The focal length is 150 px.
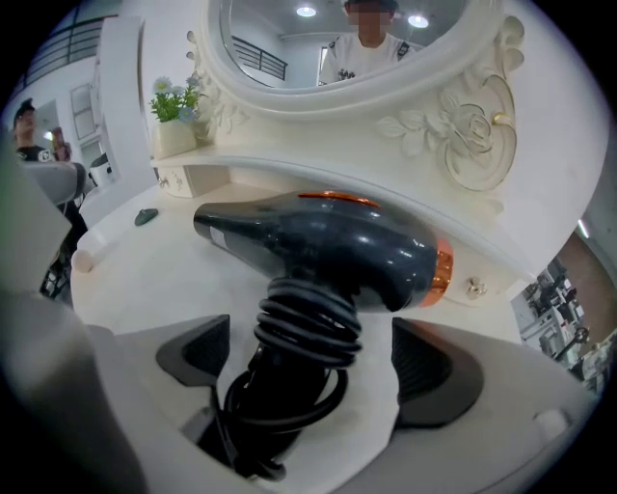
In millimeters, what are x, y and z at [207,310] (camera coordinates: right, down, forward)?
(-90, 58, 110)

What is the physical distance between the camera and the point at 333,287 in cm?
8.9

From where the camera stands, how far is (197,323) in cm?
8.0

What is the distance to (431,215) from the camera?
0.093 meters

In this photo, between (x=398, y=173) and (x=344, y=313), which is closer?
(x=344, y=313)

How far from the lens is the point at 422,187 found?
173 mm

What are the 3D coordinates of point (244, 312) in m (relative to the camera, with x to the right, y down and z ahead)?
(-0.055, 0.058, 0.114)

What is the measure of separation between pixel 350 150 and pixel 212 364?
289 millimetres

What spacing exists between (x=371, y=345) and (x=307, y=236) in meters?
0.119

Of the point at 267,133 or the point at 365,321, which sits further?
the point at 267,133

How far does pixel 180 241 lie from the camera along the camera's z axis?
0.166 metres

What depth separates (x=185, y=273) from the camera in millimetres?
133

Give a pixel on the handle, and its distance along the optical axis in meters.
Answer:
(307,332), 0.073 meters

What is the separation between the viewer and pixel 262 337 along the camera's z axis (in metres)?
0.076

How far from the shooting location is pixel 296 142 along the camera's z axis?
0.217m

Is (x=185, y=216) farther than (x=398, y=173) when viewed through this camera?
Yes

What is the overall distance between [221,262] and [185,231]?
0.336 ft

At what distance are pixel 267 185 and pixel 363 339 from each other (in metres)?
0.303
